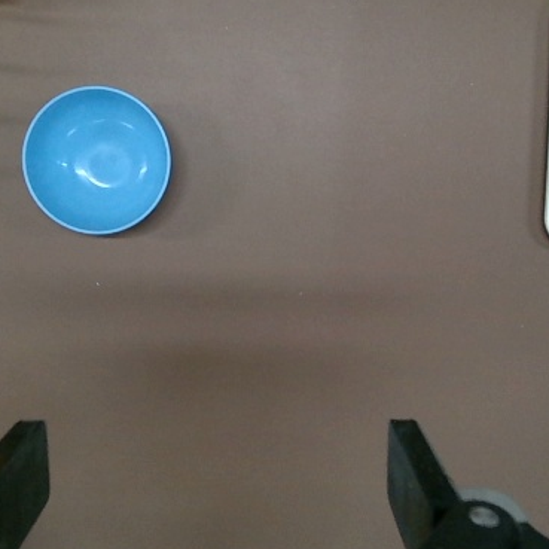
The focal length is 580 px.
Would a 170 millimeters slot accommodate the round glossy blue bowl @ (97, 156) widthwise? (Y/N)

Y.

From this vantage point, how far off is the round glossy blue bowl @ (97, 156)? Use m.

Close to 0.561 meters.

